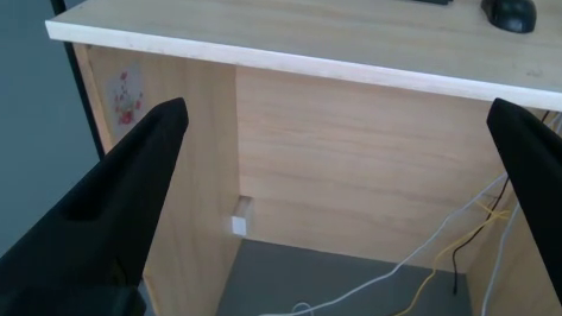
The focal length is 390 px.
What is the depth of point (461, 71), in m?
0.355
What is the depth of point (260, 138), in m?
1.022
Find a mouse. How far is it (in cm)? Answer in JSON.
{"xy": [509, 7], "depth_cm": 45.3}
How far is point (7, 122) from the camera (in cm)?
163.4
